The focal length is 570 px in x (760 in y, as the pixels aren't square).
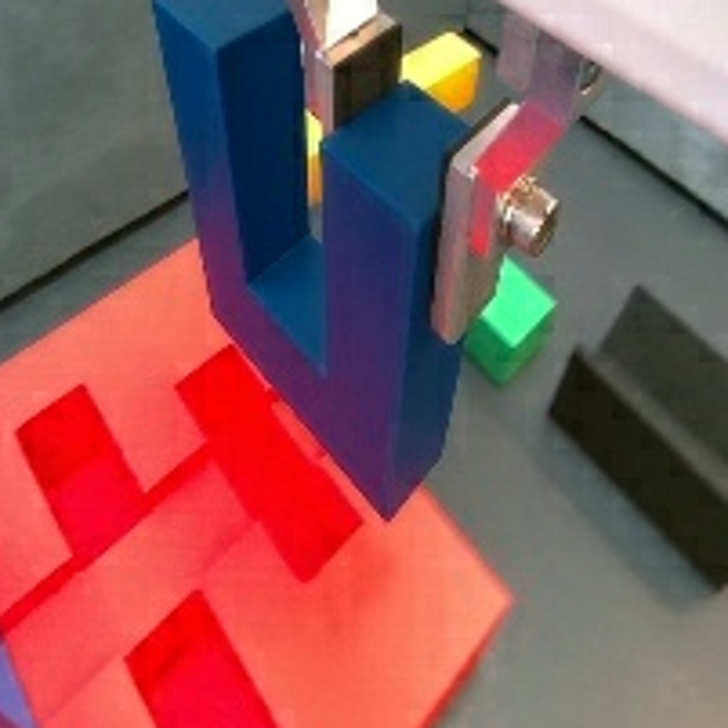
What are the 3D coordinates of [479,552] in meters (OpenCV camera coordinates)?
(0.063, 0.077, 0.309)

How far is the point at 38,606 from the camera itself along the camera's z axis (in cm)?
23.7

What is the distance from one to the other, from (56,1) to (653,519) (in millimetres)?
448

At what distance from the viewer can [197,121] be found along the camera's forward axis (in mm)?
180

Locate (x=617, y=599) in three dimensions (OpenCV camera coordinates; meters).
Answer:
(0.136, 0.095, 0.300)

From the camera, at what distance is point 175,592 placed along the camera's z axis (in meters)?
0.244

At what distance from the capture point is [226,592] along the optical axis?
0.236 m

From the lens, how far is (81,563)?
282 millimetres

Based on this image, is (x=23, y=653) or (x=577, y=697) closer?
(x=23, y=653)

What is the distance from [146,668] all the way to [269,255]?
0.483ft

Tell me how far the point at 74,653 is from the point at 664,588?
11.48 inches

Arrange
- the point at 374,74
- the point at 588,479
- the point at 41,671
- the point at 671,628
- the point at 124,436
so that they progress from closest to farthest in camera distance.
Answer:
the point at 374,74 → the point at 41,671 → the point at 124,436 → the point at 671,628 → the point at 588,479

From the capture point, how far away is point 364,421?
18.2 cm

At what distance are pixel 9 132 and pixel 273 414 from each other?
240 mm

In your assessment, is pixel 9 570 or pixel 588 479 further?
pixel 588 479

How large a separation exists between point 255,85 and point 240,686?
19.6 centimetres

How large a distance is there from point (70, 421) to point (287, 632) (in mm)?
144

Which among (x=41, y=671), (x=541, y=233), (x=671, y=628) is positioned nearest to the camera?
(x=541, y=233)

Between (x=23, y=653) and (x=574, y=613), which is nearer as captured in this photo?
(x=23, y=653)

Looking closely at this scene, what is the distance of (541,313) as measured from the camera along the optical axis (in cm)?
35.8

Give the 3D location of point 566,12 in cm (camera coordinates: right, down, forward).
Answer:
(2.6, -3.4, 7.2)

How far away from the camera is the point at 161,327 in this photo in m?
0.301

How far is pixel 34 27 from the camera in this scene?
369mm
